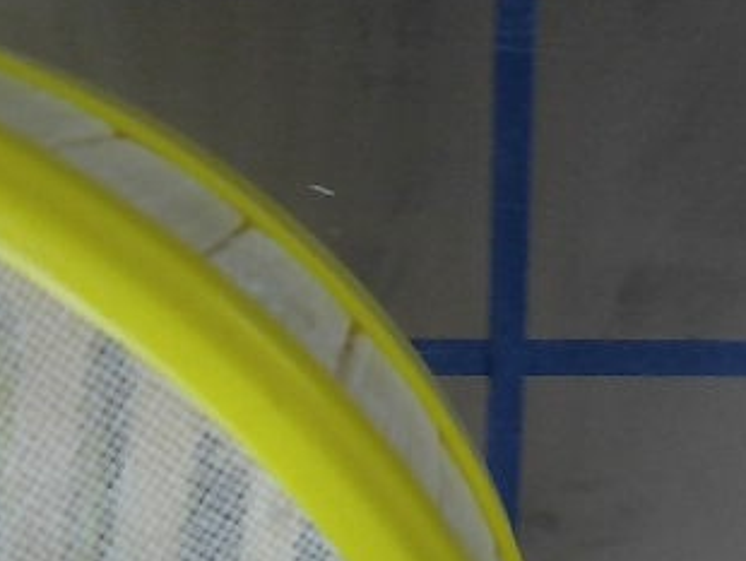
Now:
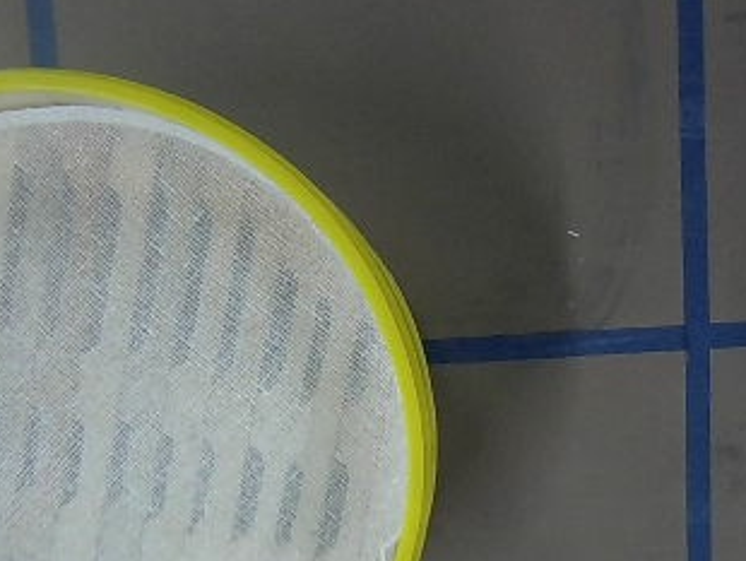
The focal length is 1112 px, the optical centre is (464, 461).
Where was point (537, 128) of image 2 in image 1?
[266, 15]
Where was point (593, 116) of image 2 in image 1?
[358, 2]
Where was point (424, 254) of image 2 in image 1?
hidden
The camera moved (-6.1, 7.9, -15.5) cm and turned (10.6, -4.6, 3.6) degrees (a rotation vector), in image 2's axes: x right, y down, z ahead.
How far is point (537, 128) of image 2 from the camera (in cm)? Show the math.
Match in image 1: (266, 15)
Lens distortion: small
Without the rotation = (266, 15) rotated by (-10.6, 4.6, -3.6) degrees = (346, 253)
Parallax in x = 346 − 537 = -191 px
Pixels from centre = 346 − 464 = -118 px
Depth = (focal length × move right − pixels from centre × move ahead) / parallax = (1112 × (-6.1) − (-118) × (-15.5)) / (-191) = (-6783.2 − 1829) / (-191) = -8612.2 / (-191) = 45.1 cm
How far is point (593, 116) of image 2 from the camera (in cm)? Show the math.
Match in image 1: (358, 2)
Lens distortion: small
Without the rotation = (358, 2) rotated by (-10.6, 4.6, -3.6) degrees = (431, 234)
Parallax in x = 431 − 593 = -162 px
Pixels from centre = 431 − 464 = -33 px
Depth = (focal length × move right − pixels from centre × move ahead) / parallax = (1112 × (-6.1) − (-33) × (-15.5)) / (-162) = (-6783.2 − 511.5) / (-162) = -7294.7 / (-162) = 45.0 cm
